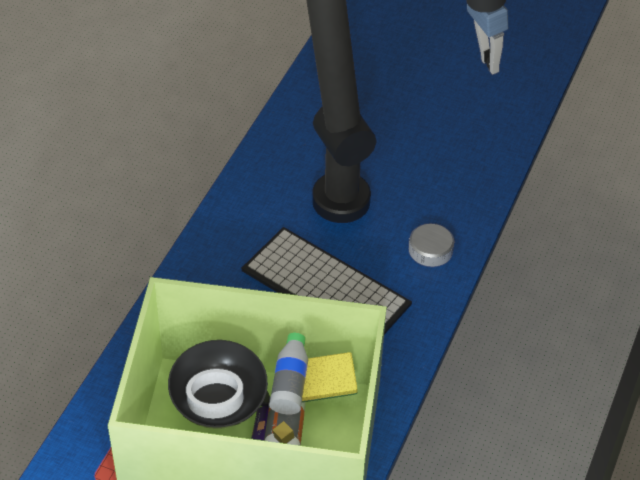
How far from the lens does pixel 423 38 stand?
3162 millimetres

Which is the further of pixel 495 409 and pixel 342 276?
pixel 495 409

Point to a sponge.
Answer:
(329, 377)

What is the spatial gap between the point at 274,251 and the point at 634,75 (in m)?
1.919

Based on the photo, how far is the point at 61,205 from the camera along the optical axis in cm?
389.4

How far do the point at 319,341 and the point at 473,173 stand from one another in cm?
60.8

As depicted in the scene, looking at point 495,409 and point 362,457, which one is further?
point 495,409

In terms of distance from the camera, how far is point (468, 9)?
8.710 feet

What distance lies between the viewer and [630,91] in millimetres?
4233

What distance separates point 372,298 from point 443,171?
0.375 metres

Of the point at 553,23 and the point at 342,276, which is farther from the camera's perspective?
the point at 553,23

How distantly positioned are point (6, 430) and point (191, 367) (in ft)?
3.945

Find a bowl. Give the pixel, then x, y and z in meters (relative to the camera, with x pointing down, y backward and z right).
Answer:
(218, 392), at (0.251, -2.370, -0.167)

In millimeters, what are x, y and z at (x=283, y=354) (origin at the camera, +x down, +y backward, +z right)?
(186, -2343, -59)

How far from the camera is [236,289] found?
2.410 m

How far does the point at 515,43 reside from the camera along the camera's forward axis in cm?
315.8

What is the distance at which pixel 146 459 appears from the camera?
7.508 ft

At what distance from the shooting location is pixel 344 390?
2361 mm

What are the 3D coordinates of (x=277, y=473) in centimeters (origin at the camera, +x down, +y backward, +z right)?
(36.7, -226.4, -6.7)
